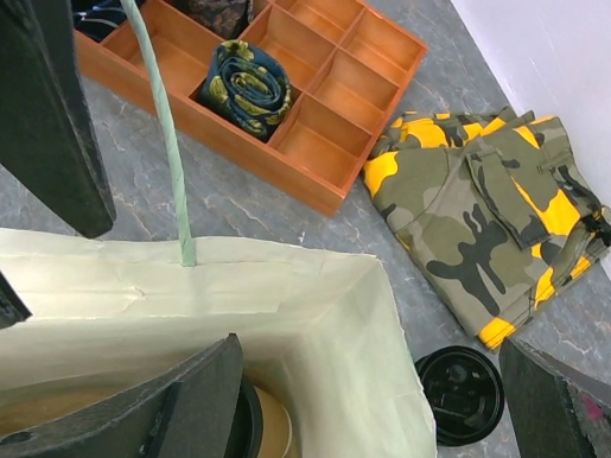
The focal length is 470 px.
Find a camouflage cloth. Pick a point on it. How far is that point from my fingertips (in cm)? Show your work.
Where the fingertips would meet: pixel (370, 350), depth ≈ 14.9 cm
Camouflage cloth: pixel (492, 210), depth ≈ 53.6 cm
Forward = object depth − fingertip depth = 53.6 − 14.9 = 38.7 cm
Right of the fingertips ≈ 13.6 cm
Down from the fingertips ≈ -10.8 cm
Straight-line distance = √(forward² + right² + down²) = √(38.7² + 13.6² + (-10.8)²) = 42.4 cm
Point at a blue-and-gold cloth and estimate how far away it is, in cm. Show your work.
Pixel: (248, 88)
Edges: (211, 63), (286, 111)
Span in the image = √((286 − 211)² + (111 − 63)²) = 89 px
True span ≈ 8.1 cm
Depth = focal length × true span / span in the image = 470 × 8.1 / 89 = 42.8 cm
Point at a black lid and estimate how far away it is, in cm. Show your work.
Pixel: (462, 382)
Edges: (451, 347), (478, 440)
Span in the image = √((478 − 451)² + (440 − 347)²) = 97 px
True span ≈ 8.8 cm
Depth = focal length × true span / span in the image = 470 × 8.8 / 97 = 42.6 cm
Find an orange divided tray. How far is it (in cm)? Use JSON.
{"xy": [350, 62], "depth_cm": 52.9}
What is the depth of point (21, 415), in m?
0.283
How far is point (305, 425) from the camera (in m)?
0.332
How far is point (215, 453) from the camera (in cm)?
12.6
